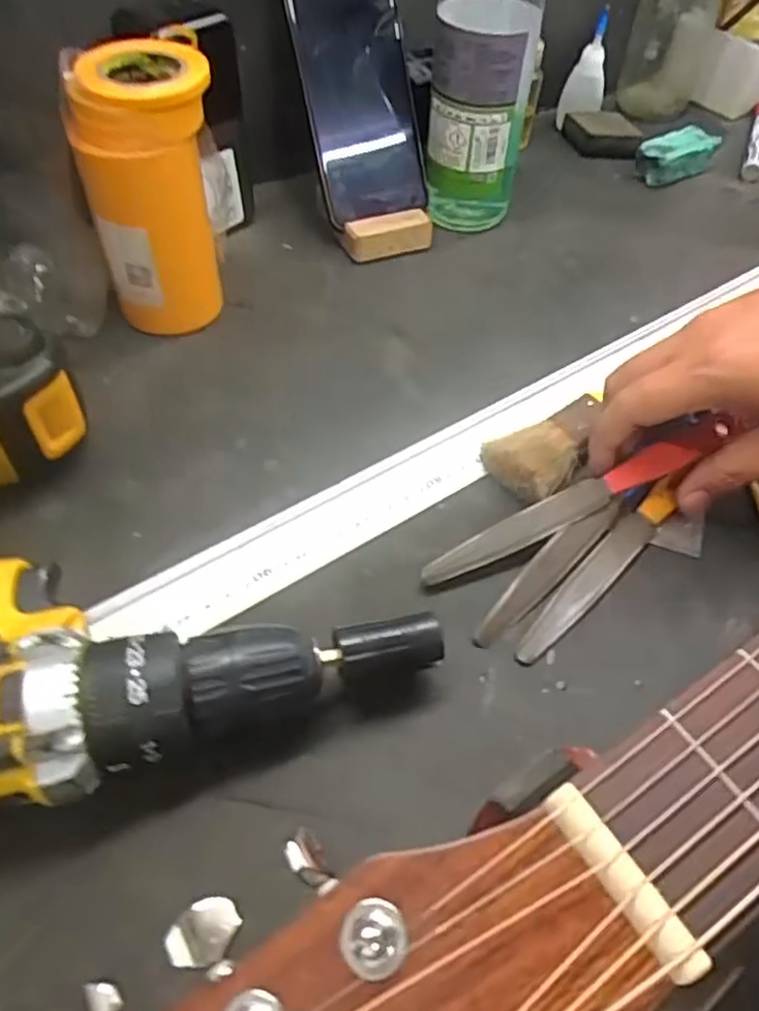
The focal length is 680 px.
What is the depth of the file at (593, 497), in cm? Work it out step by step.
Edges: (426, 589), (724, 418)
Physical size ~ 16.7 cm
Size in pixels = sqrt((724 - 426)**2 + (589 - 418)**2) = 344 px
Distance = focal length * physical size / size in pixels = 680 * 16.7 / 344 = 33.0 cm
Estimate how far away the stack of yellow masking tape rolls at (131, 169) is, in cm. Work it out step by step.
Edges: (133, 39), (150, 335)
Physical size ~ 16.5 cm
Size in pixels = sqrt((150 - 133)**2 + (335 - 39)**2) = 296 px
Distance = focal length * physical size / size in pixels = 680 * 16.5 / 296 = 37.9 cm
